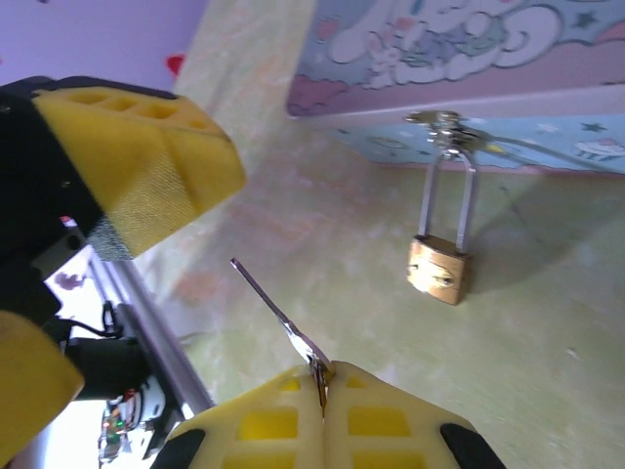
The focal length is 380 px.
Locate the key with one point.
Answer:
(278, 312)

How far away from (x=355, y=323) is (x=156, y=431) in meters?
0.24

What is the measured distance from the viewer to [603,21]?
0.10 m

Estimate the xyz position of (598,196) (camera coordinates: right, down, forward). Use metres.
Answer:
(0.118, -0.016, 0.157)

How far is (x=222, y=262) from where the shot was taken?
351 millimetres

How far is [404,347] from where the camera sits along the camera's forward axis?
0.20 meters

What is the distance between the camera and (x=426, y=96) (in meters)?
0.14

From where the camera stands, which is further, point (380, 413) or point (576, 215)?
point (576, 215)

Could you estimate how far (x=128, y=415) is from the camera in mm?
379

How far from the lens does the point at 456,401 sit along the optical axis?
0.18 metres

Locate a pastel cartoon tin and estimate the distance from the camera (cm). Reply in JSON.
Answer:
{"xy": [470, 49], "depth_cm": 13.1}

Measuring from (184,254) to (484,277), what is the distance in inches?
12.55

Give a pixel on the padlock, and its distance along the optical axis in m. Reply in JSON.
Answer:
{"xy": [440, 273], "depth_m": 0.180}

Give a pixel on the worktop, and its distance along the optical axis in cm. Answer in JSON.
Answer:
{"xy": [547, 332], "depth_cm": 15.8}

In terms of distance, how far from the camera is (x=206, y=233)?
38.6 centimetres

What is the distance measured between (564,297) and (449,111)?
0.09 meters

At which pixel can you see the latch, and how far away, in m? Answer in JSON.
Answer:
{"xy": [444, 122], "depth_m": 0.147}

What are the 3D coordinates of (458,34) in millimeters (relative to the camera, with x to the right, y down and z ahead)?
(52, -72, 136)

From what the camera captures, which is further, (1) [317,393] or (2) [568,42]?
(2) [568,42]

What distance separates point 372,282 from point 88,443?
1.475ft

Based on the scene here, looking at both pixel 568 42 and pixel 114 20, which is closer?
pixel 568 42

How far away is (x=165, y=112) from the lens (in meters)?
0.11
